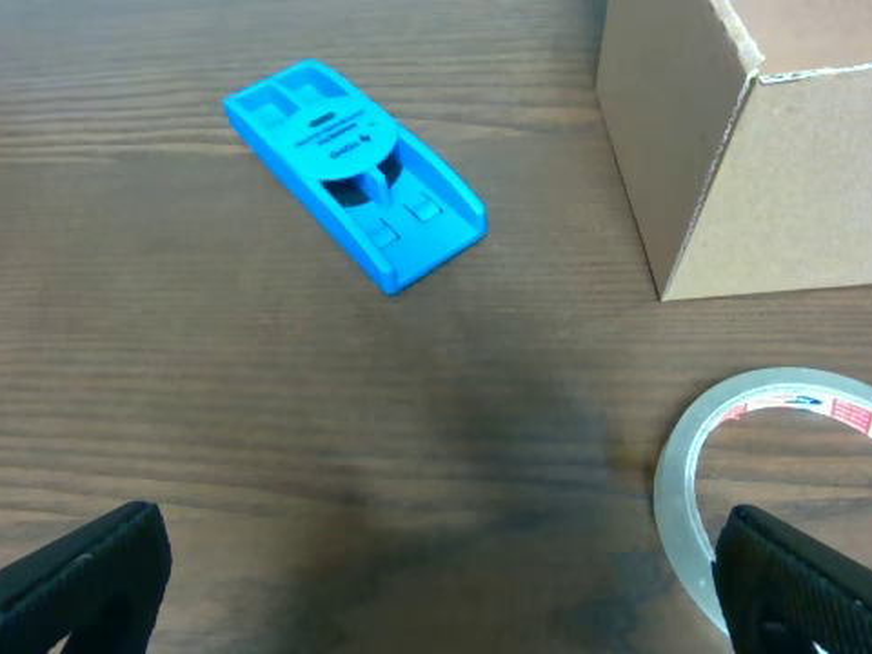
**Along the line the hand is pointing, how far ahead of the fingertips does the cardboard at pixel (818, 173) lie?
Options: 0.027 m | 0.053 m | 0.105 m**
0.105 m

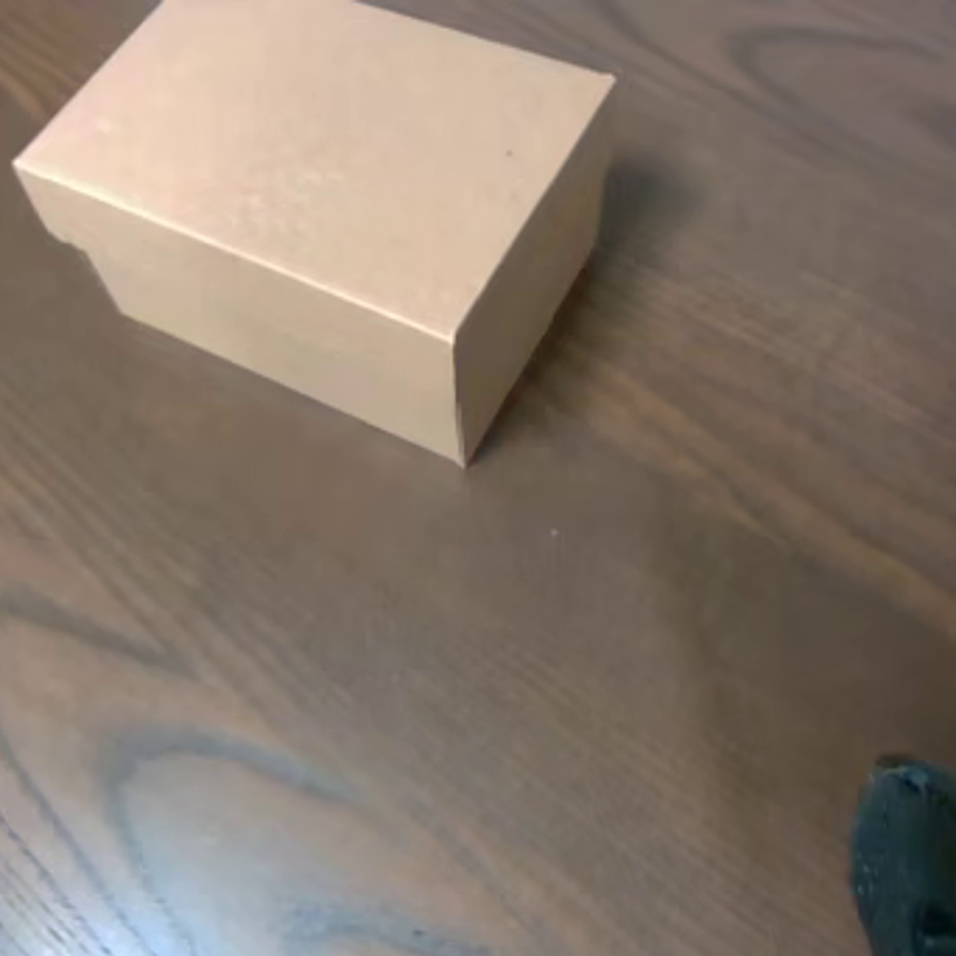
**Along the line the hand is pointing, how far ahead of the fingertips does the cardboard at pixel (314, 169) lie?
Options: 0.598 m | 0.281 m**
0.281 m

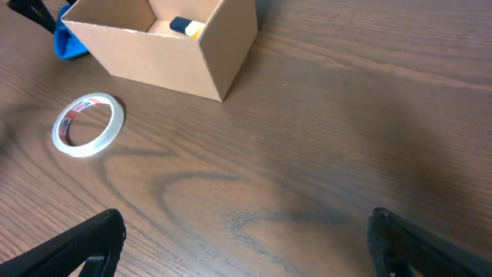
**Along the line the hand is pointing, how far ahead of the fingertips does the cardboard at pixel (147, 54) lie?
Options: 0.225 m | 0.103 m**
0.225 m

